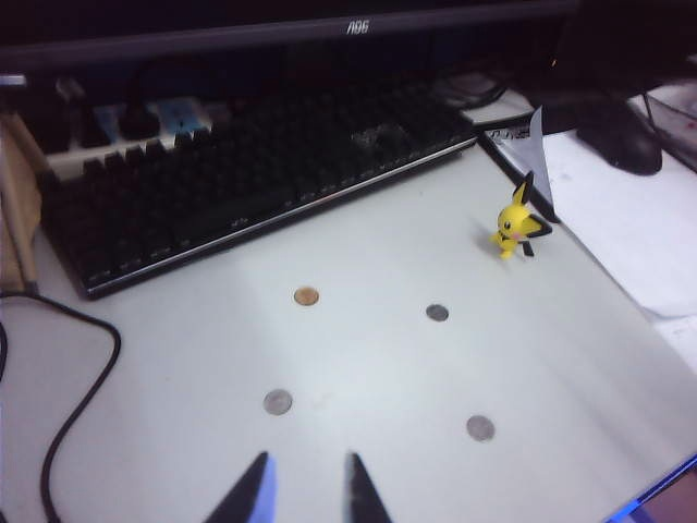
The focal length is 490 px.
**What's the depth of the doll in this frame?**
44.2 cm

